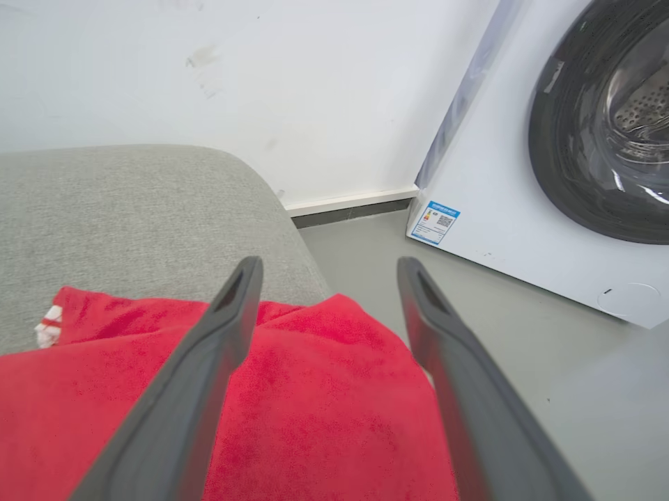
**What is the distance between the camera and the spot at pixel (524, 94), in millimeters?**
roughly 589 millimetres

**Along the camera's depth axis, how much farther is the spot at pixel (552, 155) than the spot at pixel (99, 289), in millimeters?**
roughly 412 millimetres

**Please tell me the depth of the spot at pixel (129, 37) as seen from the camera. Measure in millimeters.**
roughly 395 millimetres

**Which is the more faraway one, the spot at pixel (56, 19) or the spot at pixel (598, 136)?**
the spot at pixel (598, 136)

**What is the direct line distance between the spot at pixel (56, 19) and the spot at pixel (598, 136), in millimeters?**
roughly 761 millimetres

**For this image, is the spot at pixel (63, 175) less than 500 millimetres away from the camera? (Y/N)**
Y

**If you measured straight from the spot at pixel (63, 175) to the spot at pixel (129, 37) with a ruler, what would you get, in millimeters?**
roughly 241 millimetres

**Estimate how far the spot at pixel (552, 155) lies from the spot at pixel (524, 94) in the physical scene. Measure in millimeters.**
roughly 120 millimetres

